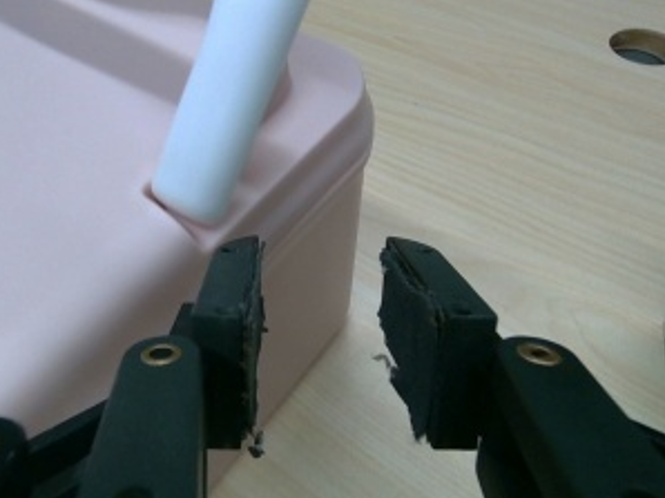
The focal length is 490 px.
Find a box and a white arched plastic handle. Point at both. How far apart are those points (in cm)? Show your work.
Box: at (3, 262), depth ≈ 11.6 cm
White arched plastic handle: at (259, 5), depth ≈ 9.7 cm
Difference in the image plane ≈ 8.2 cm
Depth difference = 11.6 − 9.7 = 1.9 cm
Distance = √(difference in the image plane² + depth difference²) = √(8.2² + 1.9²) = 8.4 cm
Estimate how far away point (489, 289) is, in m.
0.26
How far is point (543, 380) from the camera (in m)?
0.06
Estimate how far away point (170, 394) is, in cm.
6.3
